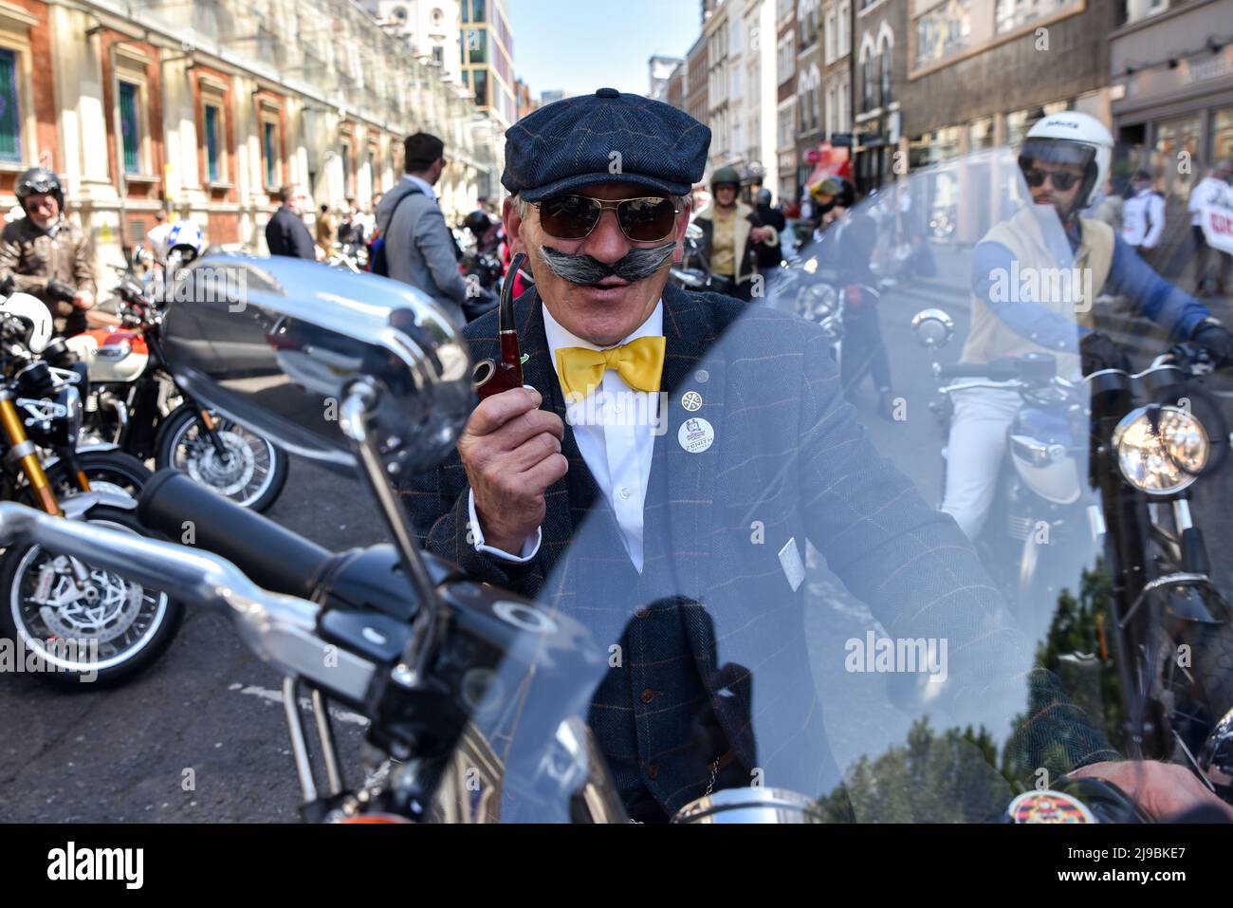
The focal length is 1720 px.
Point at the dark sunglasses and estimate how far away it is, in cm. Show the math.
Pixel: (592, 210)
Edge pixels: (541, 214), (676, 218)
Size in pixels = √((676 - 541)² + (218 - 214)²) = 135 px
Actual size ≈ 12.8 cm
Depth = focal length × actual size / size in pixels = 1720 × 12.8 / 135 = 163.1 cm
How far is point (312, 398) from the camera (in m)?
1.129
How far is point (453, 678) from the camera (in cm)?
113.9
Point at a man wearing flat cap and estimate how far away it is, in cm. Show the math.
Pixel: (689, 479)
Edge pixels: (506, 134), (837, 780)
Size in pixels = √((837 - 506)² + (780 - 134)²) = 726 px
Actual size ≈ 69.5 cm
Depth = focal length × actual size / size in pixels = 1720 × 69.5 / 726 = 164.7 cm
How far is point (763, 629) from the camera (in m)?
1.610
